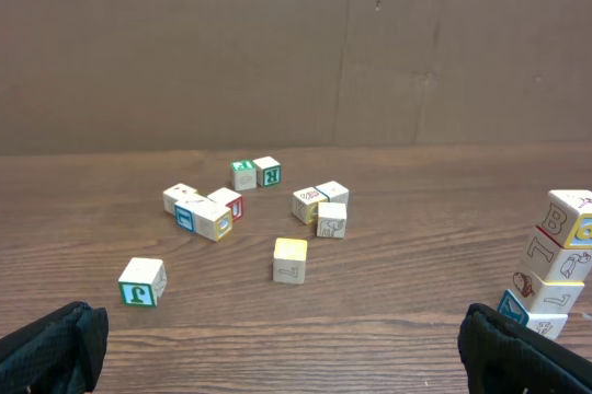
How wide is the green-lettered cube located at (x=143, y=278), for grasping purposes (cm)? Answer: In reality, the green-lettered cube located at (x=143, y=278) is 4.1 cm wide.
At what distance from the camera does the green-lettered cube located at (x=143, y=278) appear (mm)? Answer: The green-lettered cube located at (x=143, y=278) has a depth from the camera of 301 mm.
